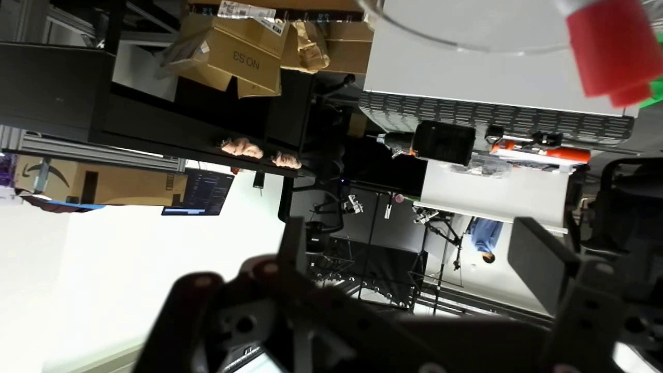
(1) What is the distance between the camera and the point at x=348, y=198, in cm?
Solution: 333.6 centimeters
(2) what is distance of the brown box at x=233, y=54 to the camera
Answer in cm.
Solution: 98.6 centimeters
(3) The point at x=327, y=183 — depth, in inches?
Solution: 107.5 inches
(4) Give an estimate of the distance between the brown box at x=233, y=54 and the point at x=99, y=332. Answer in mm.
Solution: 2663 millimeters
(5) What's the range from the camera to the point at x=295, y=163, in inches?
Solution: 67.6 inches
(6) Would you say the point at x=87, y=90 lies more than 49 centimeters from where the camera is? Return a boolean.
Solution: True
